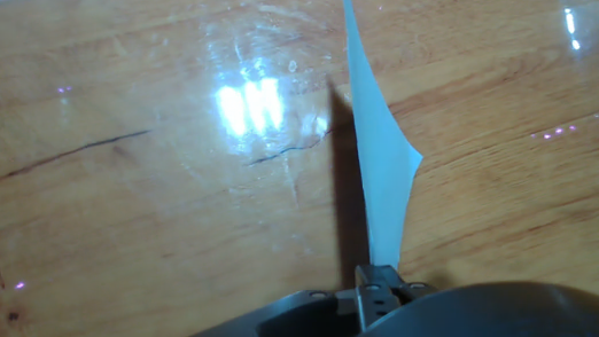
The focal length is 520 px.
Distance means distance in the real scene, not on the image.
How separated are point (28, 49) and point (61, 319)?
27.3 cm

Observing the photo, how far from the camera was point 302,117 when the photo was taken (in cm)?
53.1

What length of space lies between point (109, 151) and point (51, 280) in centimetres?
14.0

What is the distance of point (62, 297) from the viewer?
51.5cm

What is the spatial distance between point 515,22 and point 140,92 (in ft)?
1.288

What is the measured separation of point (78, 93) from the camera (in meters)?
0.521

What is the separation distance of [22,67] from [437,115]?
42.5cm

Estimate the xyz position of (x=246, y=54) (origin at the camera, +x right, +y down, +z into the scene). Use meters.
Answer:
(-0.055, -0.117, 0.530)

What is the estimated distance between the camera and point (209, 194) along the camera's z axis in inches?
20.68

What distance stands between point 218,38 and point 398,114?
0.659 ft

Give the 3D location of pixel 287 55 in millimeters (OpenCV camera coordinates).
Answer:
(-12, -116, 531)

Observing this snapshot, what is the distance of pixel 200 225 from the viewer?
1.720ft

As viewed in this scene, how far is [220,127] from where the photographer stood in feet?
1.729

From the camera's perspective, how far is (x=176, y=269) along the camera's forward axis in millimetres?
522

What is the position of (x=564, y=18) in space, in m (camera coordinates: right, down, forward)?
(0.274, -0.155, 0.544)

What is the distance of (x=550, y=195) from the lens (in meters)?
0.540

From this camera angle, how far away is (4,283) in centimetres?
51.2

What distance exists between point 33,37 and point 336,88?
1.024ft
